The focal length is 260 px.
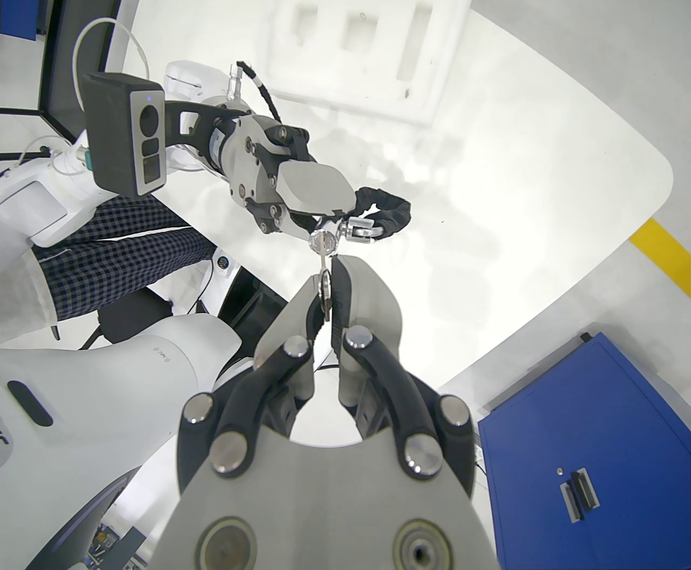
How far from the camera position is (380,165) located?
0.449 meters

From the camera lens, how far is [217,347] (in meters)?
0.590

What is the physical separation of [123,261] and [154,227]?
0.169 metres

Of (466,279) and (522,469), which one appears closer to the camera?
(466,279)

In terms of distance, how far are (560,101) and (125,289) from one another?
3.719 ft

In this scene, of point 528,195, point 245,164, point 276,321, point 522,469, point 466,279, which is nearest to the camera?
point 276,321

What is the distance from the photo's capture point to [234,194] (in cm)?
24.1

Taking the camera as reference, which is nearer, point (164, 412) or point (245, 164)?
point (245, 164)

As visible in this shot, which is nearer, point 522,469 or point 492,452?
point 522,469

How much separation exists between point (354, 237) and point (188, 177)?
0.567m

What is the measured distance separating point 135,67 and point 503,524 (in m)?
1.579

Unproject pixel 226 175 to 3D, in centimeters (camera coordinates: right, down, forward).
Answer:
(-10.2, -9.5, 23.6)

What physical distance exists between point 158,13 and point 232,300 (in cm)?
83.6

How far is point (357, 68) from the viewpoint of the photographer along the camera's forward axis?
15.12 inches

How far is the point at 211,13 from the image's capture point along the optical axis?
43.6 cm

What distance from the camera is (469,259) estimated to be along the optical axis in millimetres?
453

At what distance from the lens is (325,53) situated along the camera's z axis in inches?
15.29

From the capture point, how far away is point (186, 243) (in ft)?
3.254

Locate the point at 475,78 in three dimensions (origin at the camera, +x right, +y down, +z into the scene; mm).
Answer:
(210, -298, 362)

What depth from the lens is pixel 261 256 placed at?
0.590 meters

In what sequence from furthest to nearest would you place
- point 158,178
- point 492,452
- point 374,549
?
point 492,452 > point 158,178 > point 374,549

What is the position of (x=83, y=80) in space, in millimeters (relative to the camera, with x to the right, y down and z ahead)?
(-143, -113, 132)

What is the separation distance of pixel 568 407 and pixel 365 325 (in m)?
1.135
